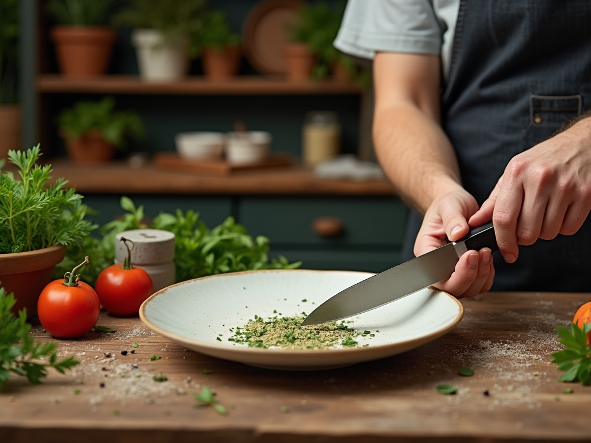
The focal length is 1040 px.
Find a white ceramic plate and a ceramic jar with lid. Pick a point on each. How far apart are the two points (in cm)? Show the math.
White ceramic plate: pixel (286, 297), depth: about 116.0 cm
Ceramic jar with lid: pixel (150, 254), depth: about 116.3 cm
Difference across the image: about 16.0 cm
Depth difference = 116.3 - 116.0 = 0.3 cm
Straight-line distance = sqrt(difference across the image^2 + depth difference^2) = sqrt(16.0^2 + 0.3^2) = 16.0 cm
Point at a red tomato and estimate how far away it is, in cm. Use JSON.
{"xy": [68, 307], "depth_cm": 103.7}
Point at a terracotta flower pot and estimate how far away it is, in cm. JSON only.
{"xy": [83, 49], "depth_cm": 246.5}
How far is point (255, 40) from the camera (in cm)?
258.9
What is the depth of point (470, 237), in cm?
110.3
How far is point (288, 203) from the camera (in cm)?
227.7
